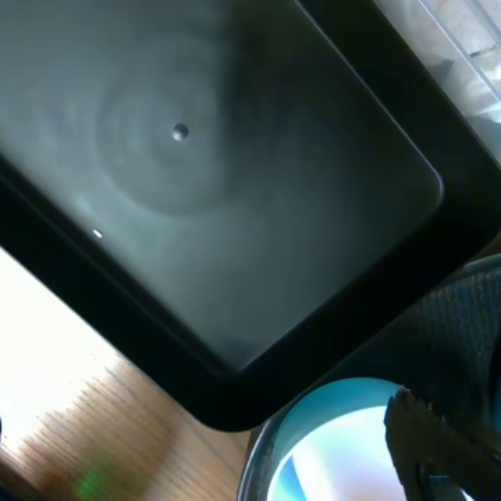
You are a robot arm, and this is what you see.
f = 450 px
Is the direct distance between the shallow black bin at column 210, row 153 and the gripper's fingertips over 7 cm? yes
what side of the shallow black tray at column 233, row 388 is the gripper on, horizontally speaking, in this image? left
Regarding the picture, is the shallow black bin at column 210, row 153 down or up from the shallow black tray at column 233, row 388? up
